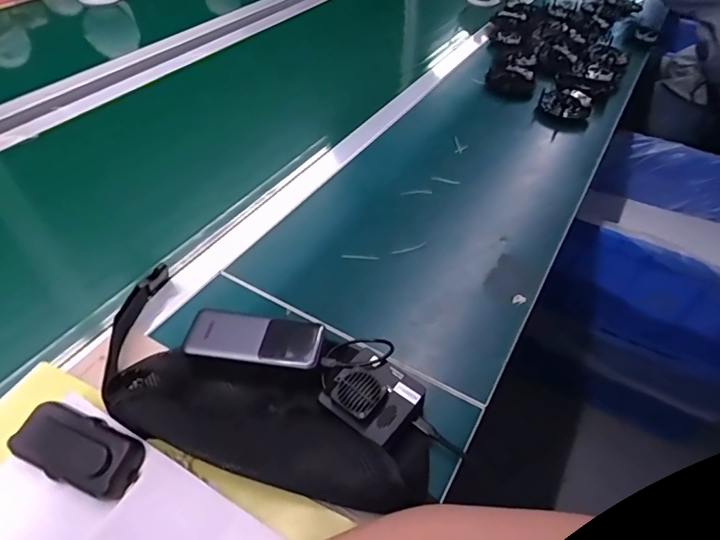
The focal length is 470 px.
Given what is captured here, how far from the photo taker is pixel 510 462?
128.0 cm

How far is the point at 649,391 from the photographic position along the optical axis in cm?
110.5

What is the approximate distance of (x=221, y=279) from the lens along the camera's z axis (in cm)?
58.8

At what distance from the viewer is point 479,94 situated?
93.7cm

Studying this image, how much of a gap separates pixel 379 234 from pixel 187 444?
347mm

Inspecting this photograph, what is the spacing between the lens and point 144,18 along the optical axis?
1.633 meters

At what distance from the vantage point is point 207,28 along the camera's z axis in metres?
1.283

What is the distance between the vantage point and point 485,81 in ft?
3.106

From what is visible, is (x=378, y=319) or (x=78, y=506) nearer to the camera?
(x=78, y=506)

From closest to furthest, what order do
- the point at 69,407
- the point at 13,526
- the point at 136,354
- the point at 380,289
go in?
the point at 13,526 < the point at 69,407 < the point at 136,354 < the point at 380,289

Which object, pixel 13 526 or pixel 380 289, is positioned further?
pixel 380 289

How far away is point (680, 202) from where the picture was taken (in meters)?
1.197

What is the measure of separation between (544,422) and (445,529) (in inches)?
39.99

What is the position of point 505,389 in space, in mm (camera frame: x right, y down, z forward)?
(399, 326, 1270)

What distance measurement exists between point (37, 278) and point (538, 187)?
2.966ft

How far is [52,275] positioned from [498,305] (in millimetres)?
829

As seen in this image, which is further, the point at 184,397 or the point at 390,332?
the point at 390,332

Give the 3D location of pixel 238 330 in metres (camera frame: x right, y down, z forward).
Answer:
(-0.117, 0.059, 0.473)

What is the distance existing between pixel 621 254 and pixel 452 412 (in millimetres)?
694

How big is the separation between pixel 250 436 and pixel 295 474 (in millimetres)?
52

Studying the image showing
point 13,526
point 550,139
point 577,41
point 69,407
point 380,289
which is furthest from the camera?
point 577,41

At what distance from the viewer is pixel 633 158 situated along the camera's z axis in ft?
3.910

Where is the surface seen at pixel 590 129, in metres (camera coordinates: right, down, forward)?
(0.438, -0.267, 0.870)
